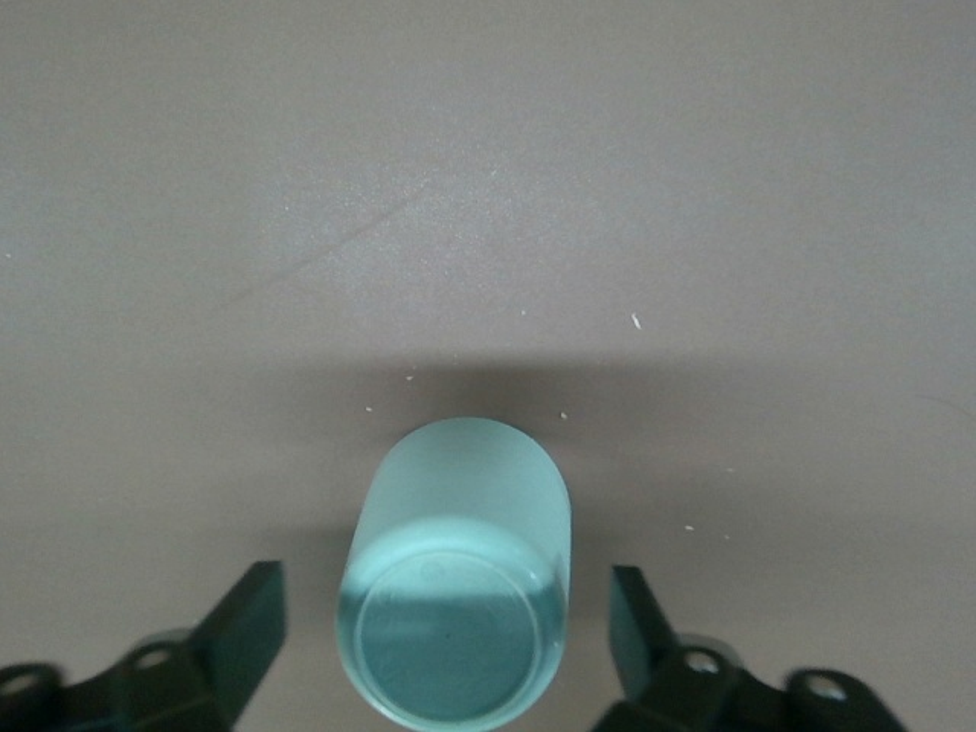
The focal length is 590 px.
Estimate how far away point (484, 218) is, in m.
0.210
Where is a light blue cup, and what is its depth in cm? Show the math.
Pixel: (455, 583)
Edge pixels: (346, 565), (568, 583)
Size in the image = √((568 - 346)² + (583 - 565)²) = 223 px
Physical size ≈ 5.3 cm
Distance = focal length · physical size / size in the image = 590 · 5.3 / 223 = 14.0 cm
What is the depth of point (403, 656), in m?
0.135
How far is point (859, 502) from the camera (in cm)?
21.9
